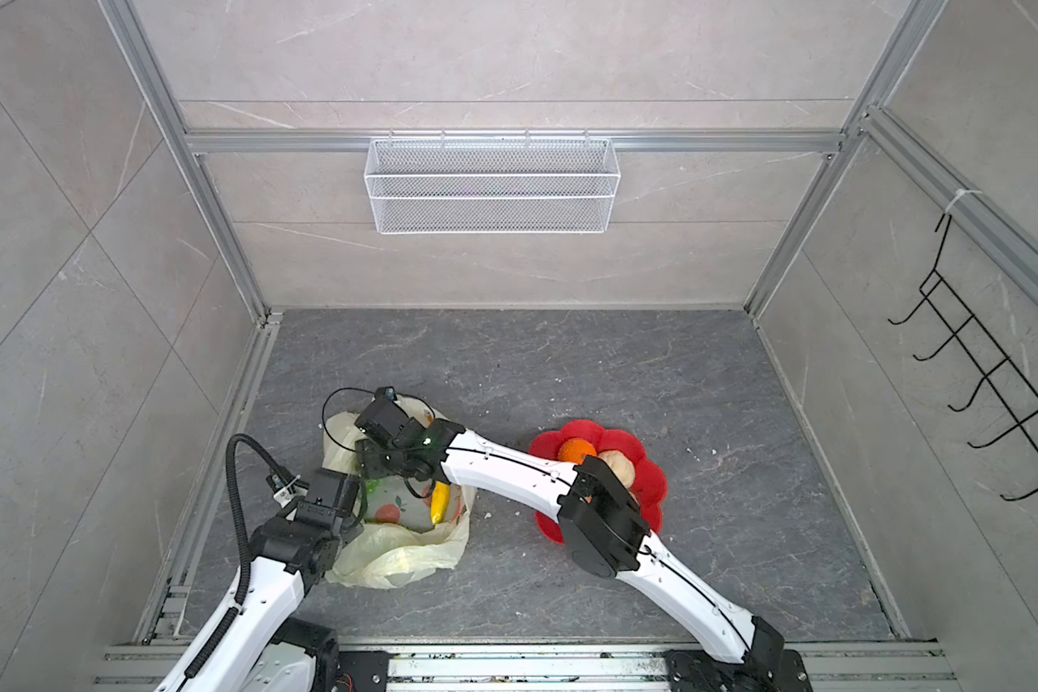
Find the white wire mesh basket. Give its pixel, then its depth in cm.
(410, 193), 95.2 cm
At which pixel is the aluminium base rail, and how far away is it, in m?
(422, 680), 0.763 m
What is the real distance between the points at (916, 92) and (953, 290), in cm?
32.7
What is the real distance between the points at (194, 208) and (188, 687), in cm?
85.5
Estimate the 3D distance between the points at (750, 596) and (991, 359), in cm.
48.1
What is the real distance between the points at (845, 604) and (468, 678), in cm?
60.4
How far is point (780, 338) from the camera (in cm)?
119.3
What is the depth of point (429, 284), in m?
1.21
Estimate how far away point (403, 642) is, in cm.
80.4
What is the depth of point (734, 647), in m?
0.64
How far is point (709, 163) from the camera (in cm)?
98.5
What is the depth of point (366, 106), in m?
0.90
